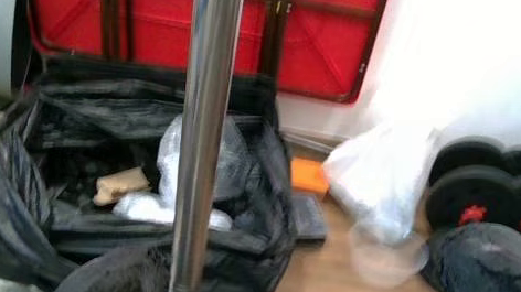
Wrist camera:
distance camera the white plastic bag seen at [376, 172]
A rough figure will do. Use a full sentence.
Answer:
The z-distance from the camera to the white plastic bag seen at [376, 172] is 102 centimeters.
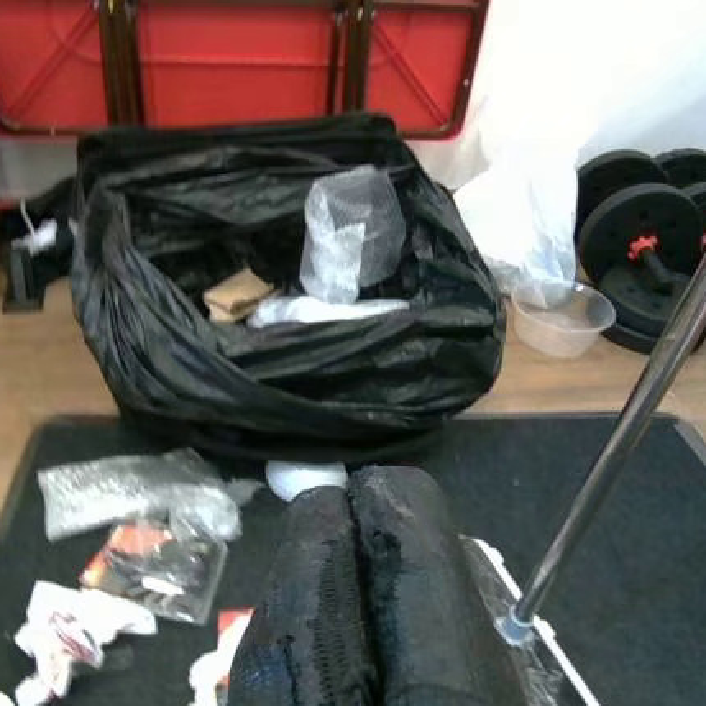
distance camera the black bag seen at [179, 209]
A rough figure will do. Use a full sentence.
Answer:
The z-distance from the camera to the black bag seen at [179, 209] is 82 centimeters.
